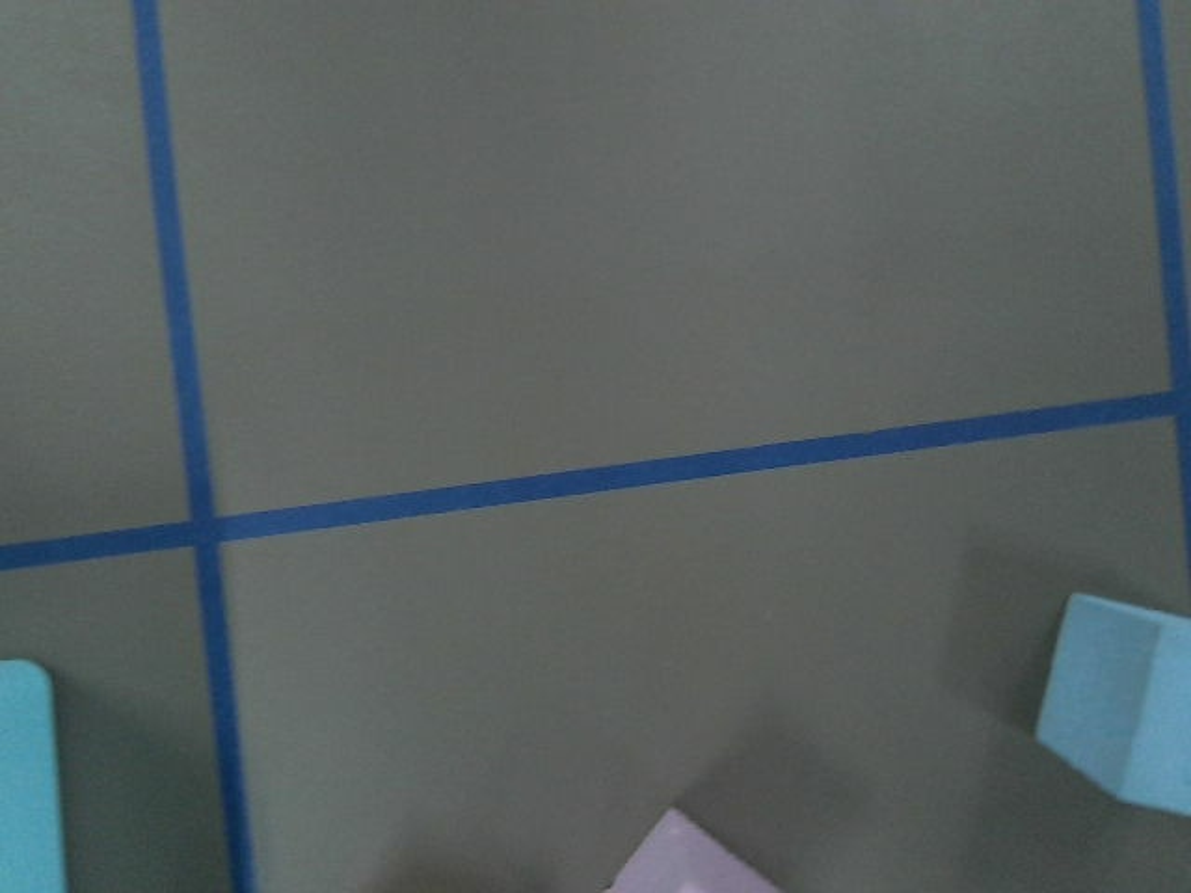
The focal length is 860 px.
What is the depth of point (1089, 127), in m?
0.348
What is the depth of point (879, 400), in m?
0.347
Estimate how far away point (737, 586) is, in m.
0.346
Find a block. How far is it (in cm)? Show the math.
Location: (1113, 717)
Edges: (1108, 792), (1151, 611)
Size in the image = √((1151 - 1108)² + (792 - 611)²) = 186 px
Physical size ≈ 6.7 cm
Distance = focal length × physical size / size in the image = 860 × 6.7 / 186 = 31.0 cm
